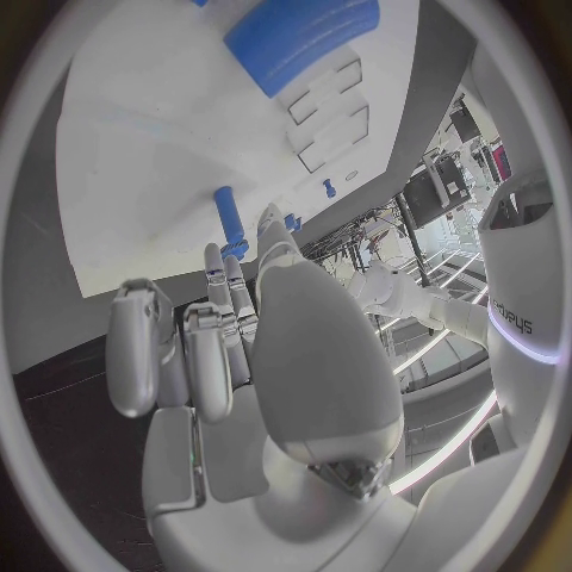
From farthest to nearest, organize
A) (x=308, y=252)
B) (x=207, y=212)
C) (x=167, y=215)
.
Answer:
(x=308, y=252), (x=207, y=212), (x=167, y=215)

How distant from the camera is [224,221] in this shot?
0.399ft

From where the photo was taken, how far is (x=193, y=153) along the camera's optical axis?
8.7 cm

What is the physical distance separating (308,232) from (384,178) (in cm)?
25.9

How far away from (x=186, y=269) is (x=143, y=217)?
171mm

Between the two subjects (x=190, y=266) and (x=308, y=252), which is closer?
(x=190, y=266)

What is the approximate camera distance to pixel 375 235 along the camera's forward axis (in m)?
0.957

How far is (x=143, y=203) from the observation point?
0.304ft

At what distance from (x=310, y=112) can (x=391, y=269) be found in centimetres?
36.9

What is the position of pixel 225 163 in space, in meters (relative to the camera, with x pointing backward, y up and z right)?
(-0.112, 0.080, -0.045)

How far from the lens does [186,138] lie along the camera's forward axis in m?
0.075

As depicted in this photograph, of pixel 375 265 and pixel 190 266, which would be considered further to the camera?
pixel 375 265

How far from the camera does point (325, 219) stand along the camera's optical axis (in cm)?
44.5

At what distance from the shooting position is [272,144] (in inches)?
4.56

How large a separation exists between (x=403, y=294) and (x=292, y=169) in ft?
1.233

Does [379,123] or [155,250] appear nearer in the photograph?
[379,123]

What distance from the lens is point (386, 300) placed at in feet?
1.112

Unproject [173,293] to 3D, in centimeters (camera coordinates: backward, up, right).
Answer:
(-34.4, -1.5, -26.4)

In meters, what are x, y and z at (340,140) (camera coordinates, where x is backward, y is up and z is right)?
(-0.115, 0.104, 0.053)

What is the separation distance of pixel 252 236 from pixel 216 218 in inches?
4.52

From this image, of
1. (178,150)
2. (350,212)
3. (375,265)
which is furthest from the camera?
(350,212)

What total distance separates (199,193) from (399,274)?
44.7 cm

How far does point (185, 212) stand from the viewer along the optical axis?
136 millimetres
